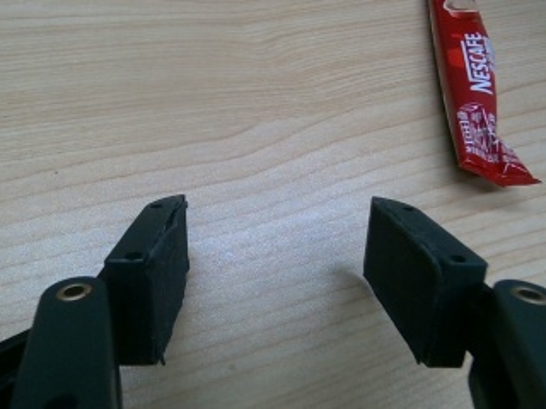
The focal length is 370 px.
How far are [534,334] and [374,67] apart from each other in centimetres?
13.6

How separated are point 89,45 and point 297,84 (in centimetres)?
9.0

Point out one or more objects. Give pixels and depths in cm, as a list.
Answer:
- red Nescafe sachet (478, 103): 14.0 cm

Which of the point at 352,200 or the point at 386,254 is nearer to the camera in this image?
the point at 386,254

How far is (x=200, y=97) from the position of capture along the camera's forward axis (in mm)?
143

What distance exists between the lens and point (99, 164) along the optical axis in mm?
121

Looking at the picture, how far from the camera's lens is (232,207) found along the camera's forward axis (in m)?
0.120

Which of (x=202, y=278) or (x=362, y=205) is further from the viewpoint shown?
(x=362, y=205)

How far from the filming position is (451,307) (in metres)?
0.070

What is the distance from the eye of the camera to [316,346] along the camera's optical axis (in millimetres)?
102

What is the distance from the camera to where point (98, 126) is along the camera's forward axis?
12.9 centimetres

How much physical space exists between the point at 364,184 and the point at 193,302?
70 mm

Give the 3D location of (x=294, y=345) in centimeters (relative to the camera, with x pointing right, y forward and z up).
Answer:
(0.6, 10.1, -3.8)

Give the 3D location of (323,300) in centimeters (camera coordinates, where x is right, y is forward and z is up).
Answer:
(1.4, 10.9, -2.8)

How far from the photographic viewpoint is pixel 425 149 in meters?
0.145

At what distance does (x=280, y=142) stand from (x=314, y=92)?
31mm

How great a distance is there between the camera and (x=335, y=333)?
10.4 cm

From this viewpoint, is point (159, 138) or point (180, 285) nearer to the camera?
point (180, 285)
